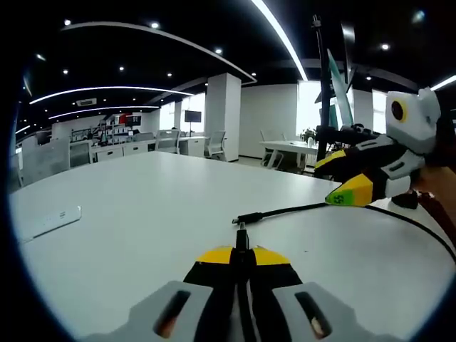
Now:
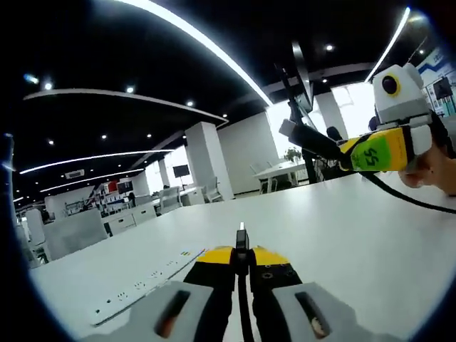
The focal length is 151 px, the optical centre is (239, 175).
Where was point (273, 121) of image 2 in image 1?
[303, 96]
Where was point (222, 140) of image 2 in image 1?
[244, 98]
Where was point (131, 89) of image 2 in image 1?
[156, 24]
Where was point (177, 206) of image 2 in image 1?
[173, 150]
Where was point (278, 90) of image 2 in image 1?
[316, 68]
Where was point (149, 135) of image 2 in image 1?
[169, 74]
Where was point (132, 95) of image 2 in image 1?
[157, 31]
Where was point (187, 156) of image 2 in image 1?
[205, 104]
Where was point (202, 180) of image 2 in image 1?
[211, 131]
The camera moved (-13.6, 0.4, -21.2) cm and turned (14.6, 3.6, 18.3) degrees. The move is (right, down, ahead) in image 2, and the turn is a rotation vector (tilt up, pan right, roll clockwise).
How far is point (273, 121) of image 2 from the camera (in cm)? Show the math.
Match in image 1: (303, 96)
Lens distortion: too large to triangulate
Depth by eye ≈ 445.9 cm
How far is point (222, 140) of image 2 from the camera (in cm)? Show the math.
Match in image 1: (244, 98)
Lens distortion: too large to triangulate
Depth by eye ≈ 517.5 cm
